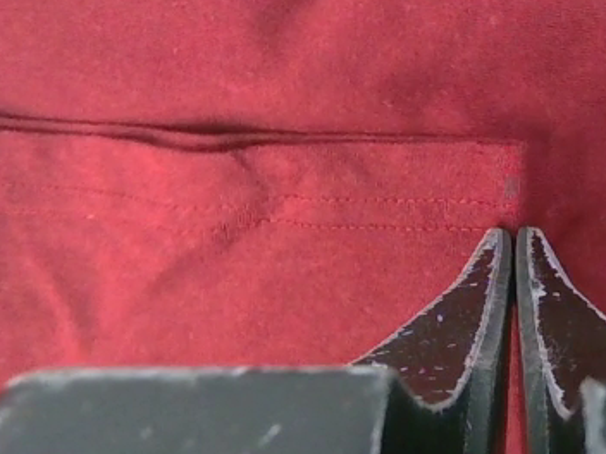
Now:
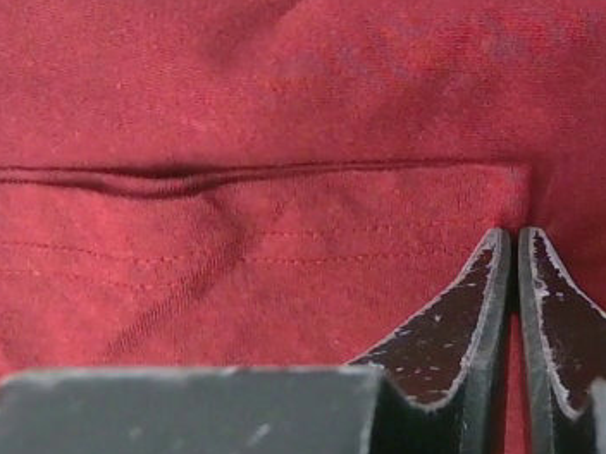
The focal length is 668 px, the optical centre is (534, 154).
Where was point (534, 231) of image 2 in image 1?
moved
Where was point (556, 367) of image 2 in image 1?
on the gripper
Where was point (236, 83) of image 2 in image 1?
[281, 48]
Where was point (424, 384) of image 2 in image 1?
on the gripper
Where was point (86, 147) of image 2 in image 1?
[146, 102]
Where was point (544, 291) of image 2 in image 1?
on the gripper
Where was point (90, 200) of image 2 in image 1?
[147, 149]
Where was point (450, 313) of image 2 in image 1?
on the gripper
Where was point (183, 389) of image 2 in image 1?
on the gripper
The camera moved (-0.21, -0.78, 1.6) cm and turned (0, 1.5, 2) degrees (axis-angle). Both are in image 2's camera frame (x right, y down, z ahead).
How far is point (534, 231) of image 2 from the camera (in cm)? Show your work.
Match in image 1: it moved, so can't triangulate
Estimated depth ≈ 13.7 cm
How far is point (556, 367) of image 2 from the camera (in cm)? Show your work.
Match in image 1: it moves with the camera, so can't triangulate
Estimated depth ≈ 7.5 cm
